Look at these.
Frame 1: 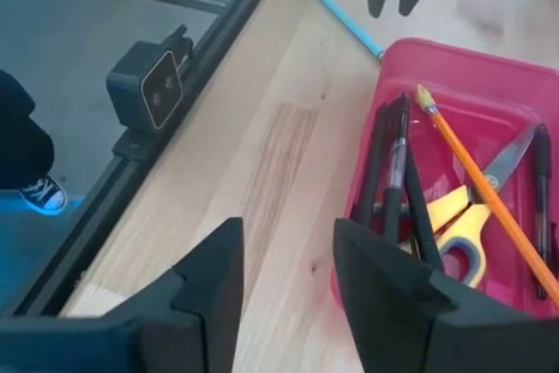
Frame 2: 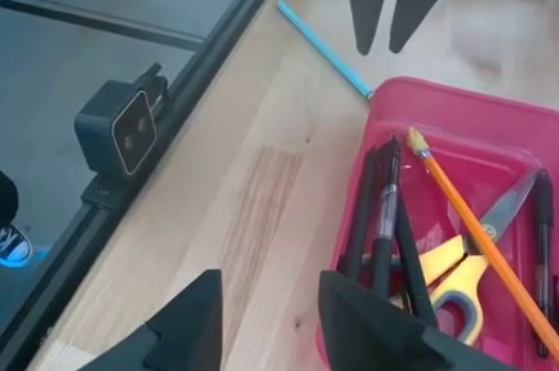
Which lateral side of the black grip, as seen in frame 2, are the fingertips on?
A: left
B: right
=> A
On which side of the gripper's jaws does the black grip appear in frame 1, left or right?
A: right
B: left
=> A
